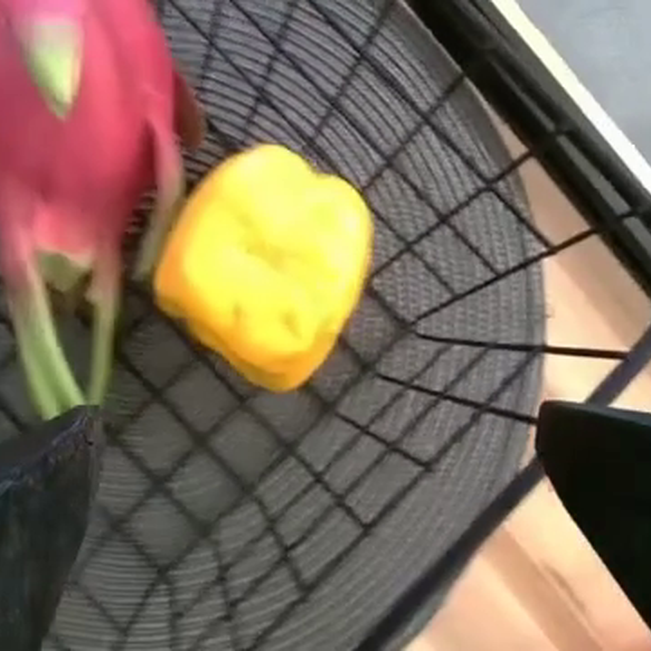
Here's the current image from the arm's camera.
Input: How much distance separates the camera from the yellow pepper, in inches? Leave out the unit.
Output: 7.8
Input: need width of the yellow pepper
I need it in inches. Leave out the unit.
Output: 2.7
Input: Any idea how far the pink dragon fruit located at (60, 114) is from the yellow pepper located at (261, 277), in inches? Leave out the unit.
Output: 3.2
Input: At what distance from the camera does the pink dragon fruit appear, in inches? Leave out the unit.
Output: 7.1
